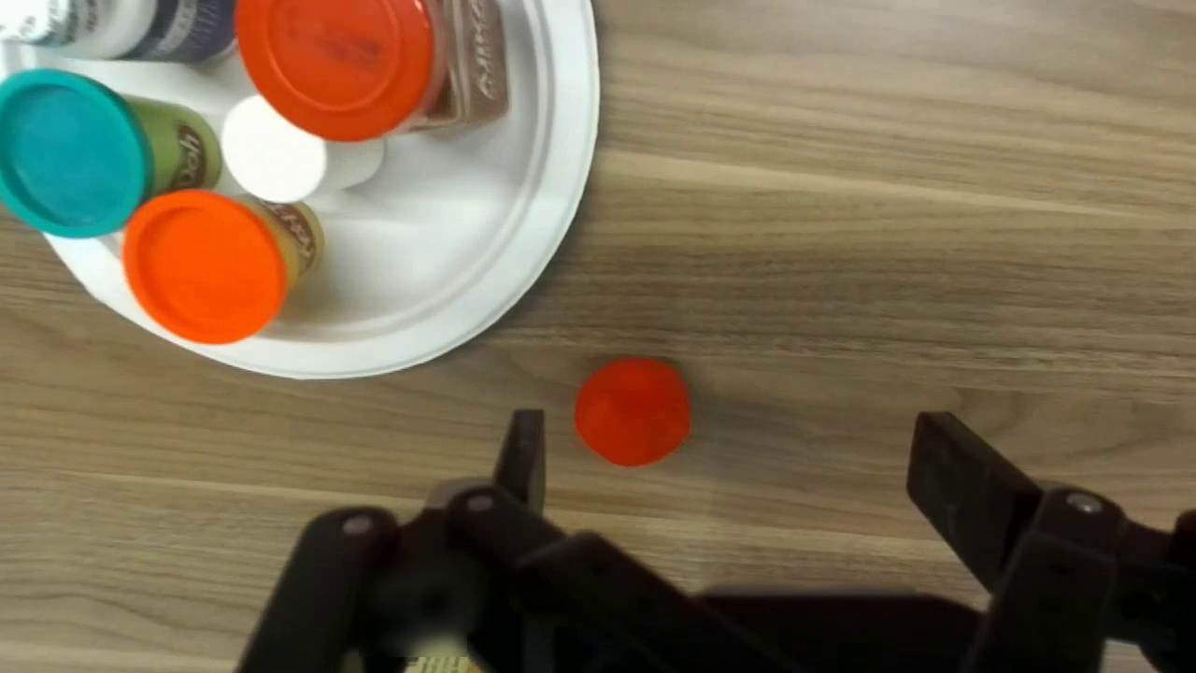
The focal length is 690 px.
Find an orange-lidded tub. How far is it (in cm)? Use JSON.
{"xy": [205, 265], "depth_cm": 22.5}
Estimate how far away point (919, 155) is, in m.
0.26
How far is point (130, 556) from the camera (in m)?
0.33
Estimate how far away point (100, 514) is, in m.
0.32
